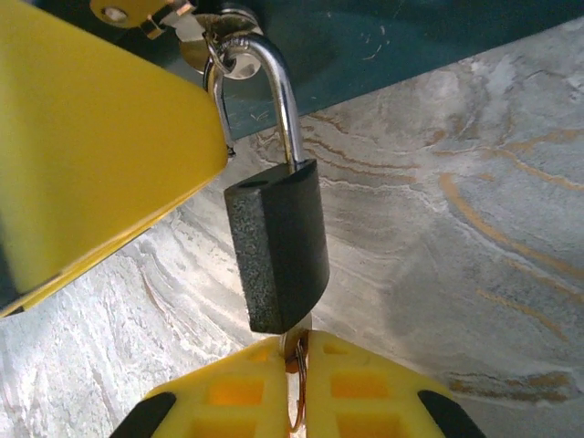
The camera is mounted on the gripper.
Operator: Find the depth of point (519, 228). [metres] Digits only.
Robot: 0.079
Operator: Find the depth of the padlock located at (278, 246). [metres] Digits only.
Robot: 0.069
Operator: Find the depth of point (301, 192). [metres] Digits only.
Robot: 0.074
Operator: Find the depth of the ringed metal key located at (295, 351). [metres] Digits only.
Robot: 0.084
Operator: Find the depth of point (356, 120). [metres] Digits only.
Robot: 0.109
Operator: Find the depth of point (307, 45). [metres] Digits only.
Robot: 0.098
